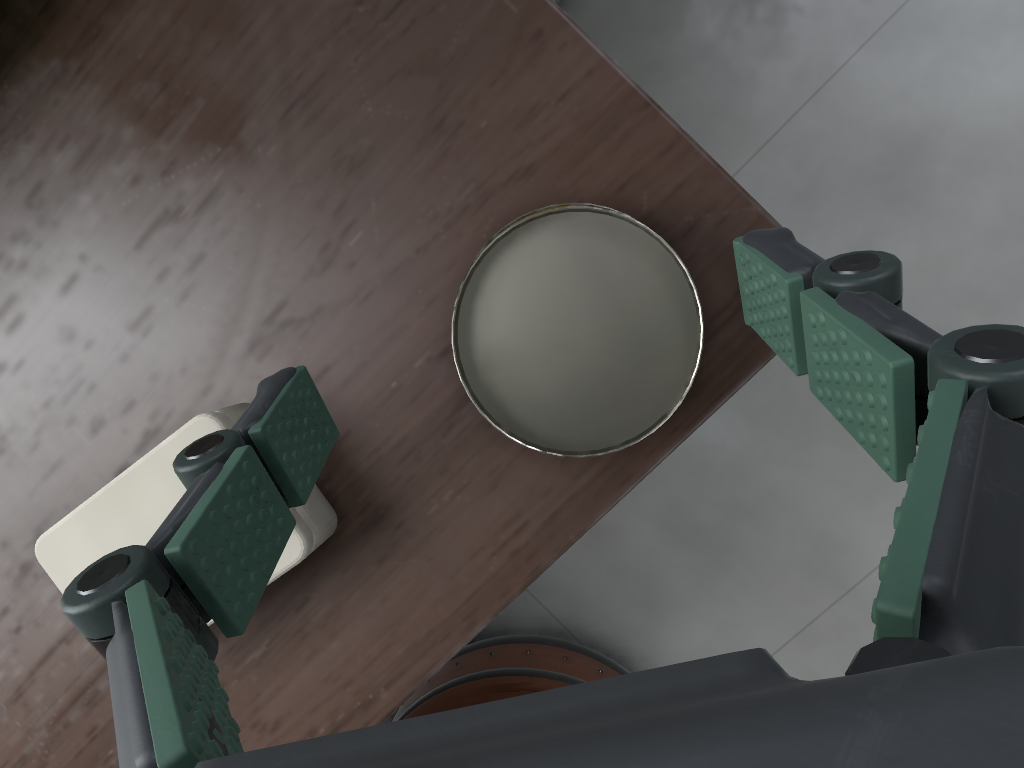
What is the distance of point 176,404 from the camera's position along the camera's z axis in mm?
266

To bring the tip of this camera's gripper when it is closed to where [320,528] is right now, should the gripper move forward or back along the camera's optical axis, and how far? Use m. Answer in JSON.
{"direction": "forward", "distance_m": 0.074}

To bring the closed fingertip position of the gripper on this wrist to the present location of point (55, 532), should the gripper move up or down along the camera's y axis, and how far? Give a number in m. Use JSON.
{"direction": "down", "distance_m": 0.063}

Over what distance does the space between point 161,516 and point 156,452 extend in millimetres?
24

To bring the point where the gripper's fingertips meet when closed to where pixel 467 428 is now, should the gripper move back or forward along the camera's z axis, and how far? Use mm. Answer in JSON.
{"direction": "forward", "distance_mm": 82}

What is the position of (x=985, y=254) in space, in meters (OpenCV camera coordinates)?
(0.701, -0.192, 0.956)

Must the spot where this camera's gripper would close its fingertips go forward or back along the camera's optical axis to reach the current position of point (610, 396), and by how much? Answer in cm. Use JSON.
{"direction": "forward", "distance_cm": 4.9}

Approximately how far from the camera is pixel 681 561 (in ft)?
3.48

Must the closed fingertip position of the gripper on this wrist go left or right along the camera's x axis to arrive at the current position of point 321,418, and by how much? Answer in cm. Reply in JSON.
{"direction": "left", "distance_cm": 5.6}

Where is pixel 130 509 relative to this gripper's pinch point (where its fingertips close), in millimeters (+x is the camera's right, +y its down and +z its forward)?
(-143, 53, 67)

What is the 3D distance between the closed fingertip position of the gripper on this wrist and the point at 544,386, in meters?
0.05

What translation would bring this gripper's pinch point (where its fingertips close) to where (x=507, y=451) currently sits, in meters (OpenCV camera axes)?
(-0.004, 0.033, 0.081)

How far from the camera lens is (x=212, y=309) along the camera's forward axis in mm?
259

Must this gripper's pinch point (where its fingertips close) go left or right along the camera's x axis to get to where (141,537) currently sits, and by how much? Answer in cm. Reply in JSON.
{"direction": "left", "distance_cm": 13.9}

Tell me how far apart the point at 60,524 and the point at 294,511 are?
0.09m

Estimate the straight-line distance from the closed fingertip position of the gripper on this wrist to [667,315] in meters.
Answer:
0.07

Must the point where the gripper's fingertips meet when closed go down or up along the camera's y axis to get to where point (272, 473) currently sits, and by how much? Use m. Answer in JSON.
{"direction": "down", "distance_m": 0.029}

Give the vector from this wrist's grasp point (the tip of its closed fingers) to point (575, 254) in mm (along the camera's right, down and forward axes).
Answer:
(19, -36, 45)

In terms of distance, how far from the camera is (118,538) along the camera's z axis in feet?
0.79

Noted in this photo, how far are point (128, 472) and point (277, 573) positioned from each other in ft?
0.22
